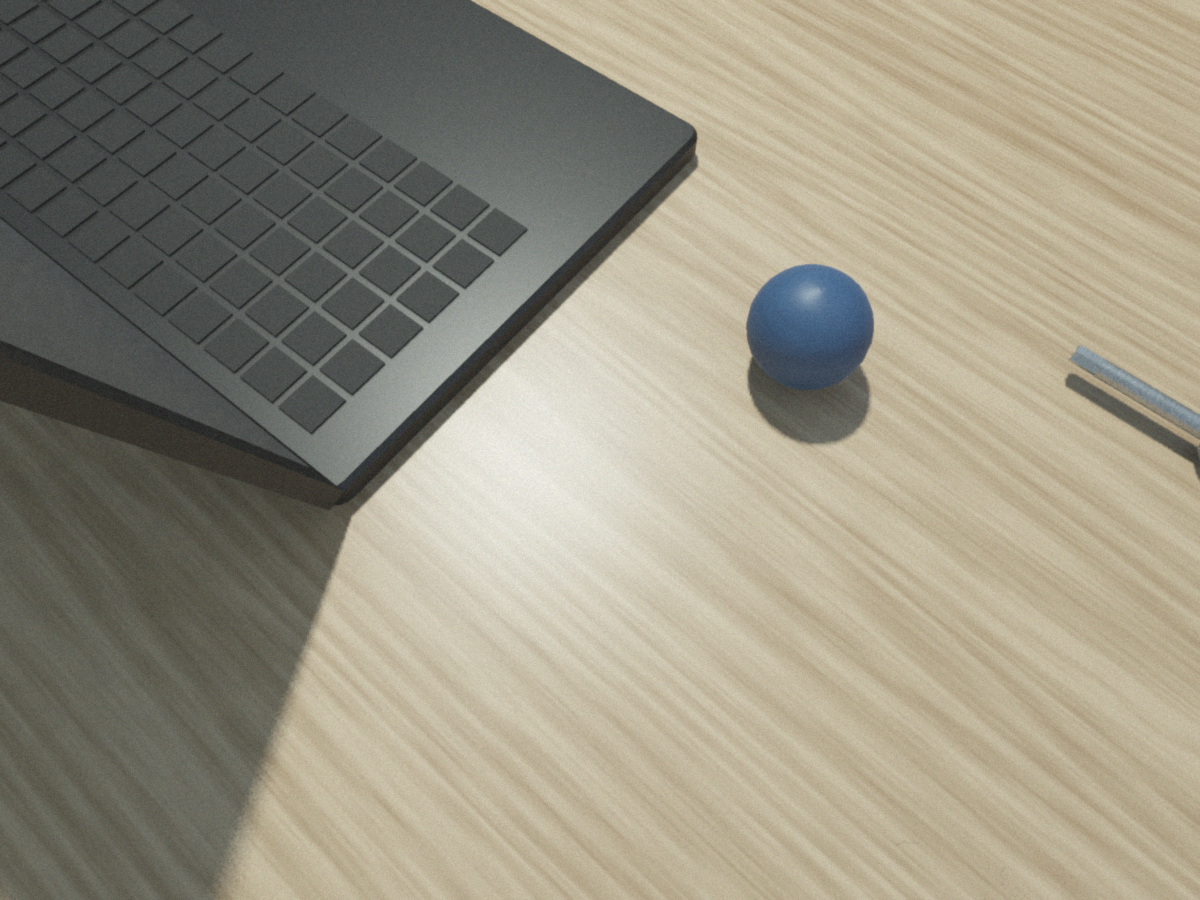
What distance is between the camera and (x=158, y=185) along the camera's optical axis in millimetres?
357

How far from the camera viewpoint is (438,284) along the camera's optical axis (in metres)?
0.34

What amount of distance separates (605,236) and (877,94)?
0.474 feet

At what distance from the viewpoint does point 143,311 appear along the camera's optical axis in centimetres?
33.2

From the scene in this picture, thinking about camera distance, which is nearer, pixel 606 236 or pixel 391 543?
pixel 391 543

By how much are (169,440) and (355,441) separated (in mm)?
92

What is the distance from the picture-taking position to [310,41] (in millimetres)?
395

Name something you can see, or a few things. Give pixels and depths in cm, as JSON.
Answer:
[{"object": "ball", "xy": [810, 326], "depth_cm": 29.8}]

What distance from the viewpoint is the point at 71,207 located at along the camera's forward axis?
35.2cm

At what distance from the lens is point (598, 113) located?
1.237 feet

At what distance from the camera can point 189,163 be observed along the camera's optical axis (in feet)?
1.19

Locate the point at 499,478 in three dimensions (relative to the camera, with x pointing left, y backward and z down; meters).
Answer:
(0.034, -0.316, 0.010)

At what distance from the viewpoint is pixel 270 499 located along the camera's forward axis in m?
0.31

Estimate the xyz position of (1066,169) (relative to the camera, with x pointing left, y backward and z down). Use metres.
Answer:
(-0.191, -0.380, -0.115)

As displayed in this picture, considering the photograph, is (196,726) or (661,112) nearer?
(196,726)

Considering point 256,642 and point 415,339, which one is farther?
point 415,339

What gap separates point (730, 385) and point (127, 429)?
0.20m

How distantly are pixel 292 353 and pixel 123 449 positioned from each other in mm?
66
